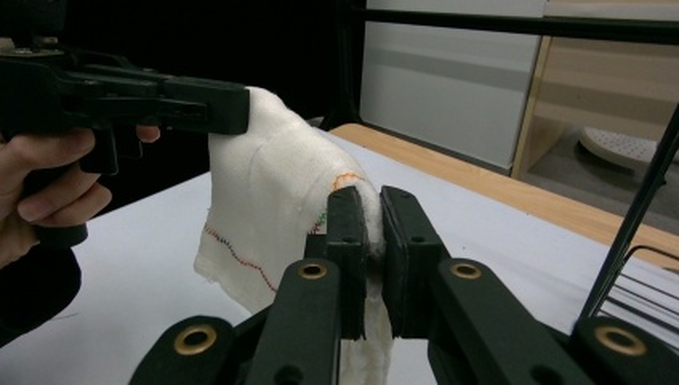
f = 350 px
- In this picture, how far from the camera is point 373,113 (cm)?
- Approximately 196.1 centimetres.
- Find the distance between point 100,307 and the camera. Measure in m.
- Maybe 0.341 metres.
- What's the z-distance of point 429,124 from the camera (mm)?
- I'd say 1717 millimetres.
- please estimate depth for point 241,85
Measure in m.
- Point 241,85 sits about 0.185 metres away.
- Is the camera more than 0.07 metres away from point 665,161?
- yep
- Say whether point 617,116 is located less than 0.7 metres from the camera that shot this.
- nope
